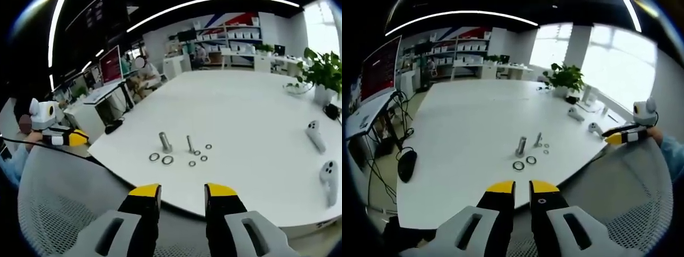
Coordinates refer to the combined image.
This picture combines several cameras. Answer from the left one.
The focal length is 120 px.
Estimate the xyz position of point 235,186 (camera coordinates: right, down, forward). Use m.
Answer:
(0.144, 0.131, 0.229)

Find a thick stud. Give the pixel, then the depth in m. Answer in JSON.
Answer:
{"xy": [166, 142], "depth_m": 0.360}

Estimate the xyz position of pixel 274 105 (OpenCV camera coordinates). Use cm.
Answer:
(46.7, -10.7, 40.9)

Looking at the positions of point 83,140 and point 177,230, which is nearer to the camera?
point 177,230

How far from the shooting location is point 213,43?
4046mm

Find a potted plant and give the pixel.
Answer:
(326,74)

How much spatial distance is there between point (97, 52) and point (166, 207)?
5238 mm

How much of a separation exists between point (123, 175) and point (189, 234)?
10.15 inches

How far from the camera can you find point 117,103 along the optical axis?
2.329 metres

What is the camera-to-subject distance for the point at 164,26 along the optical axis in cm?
391.7

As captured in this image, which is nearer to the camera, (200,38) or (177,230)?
(177,230)

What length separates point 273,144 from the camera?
0.273 metres

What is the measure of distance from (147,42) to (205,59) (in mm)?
2504

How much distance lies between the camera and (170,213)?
231mm

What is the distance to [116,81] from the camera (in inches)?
30.42

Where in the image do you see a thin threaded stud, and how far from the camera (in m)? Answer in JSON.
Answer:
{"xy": [189, 144], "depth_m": 0.335}

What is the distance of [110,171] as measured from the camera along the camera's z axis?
386 mm

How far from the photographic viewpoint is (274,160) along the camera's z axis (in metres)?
0.235

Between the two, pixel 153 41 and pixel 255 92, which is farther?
pixel 153 41

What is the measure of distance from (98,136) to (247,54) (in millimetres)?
3775
